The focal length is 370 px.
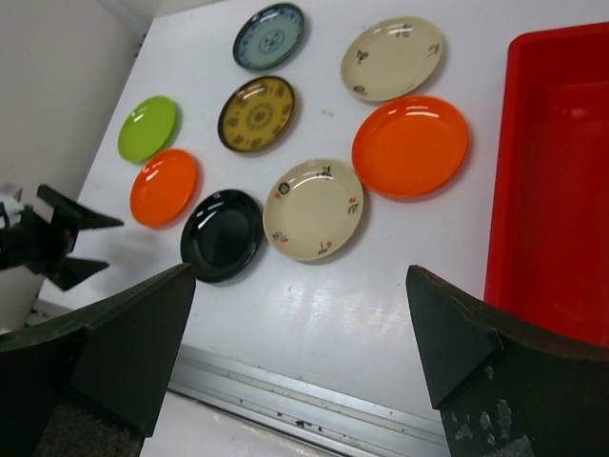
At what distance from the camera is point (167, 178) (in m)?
0.679

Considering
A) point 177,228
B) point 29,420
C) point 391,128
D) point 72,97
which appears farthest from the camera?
point 72,97

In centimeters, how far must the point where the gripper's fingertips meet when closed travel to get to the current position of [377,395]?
32.6

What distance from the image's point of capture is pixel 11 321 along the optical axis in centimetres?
73.4

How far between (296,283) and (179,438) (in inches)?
10.10

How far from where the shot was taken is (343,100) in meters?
0.576

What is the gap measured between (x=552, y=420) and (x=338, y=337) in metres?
0.409

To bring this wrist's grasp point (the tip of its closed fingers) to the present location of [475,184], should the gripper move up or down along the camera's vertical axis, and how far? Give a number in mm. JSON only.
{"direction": "up", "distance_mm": 69}

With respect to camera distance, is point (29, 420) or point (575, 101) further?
point (575, 101)

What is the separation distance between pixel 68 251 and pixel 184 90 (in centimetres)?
39.4

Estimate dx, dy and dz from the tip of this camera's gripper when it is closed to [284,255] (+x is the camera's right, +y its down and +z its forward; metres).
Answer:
(-0.032, 0.021, 0.360)

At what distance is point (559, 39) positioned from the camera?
388 mm

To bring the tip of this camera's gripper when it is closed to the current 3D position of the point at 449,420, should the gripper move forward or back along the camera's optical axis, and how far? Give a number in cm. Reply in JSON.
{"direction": "back", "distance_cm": 4.7}

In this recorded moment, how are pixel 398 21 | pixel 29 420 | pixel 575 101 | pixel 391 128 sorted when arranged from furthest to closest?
1. pixel 398 21
2. pixel 391 128
3. pixel 575 101
4. pixel 29 420

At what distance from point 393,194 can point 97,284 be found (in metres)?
0.548

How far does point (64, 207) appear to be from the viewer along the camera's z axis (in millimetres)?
519

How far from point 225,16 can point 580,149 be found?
0.705 metres

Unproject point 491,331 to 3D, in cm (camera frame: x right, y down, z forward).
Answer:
(3.9, 2.3, 8.1)

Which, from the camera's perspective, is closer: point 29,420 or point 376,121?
point 29,420

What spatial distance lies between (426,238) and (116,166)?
640 mm

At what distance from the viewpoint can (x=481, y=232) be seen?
427 millimetres

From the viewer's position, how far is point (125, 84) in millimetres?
919

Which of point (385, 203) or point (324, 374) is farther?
point (385, 203)

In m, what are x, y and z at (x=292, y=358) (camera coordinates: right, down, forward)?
(-0.026, 0.167, 0.471)

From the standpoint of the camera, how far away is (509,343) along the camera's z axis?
7.5 cm

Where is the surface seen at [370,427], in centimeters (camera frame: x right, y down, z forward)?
(6.4, 22.2, 40.8)

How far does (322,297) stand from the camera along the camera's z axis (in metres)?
0.482
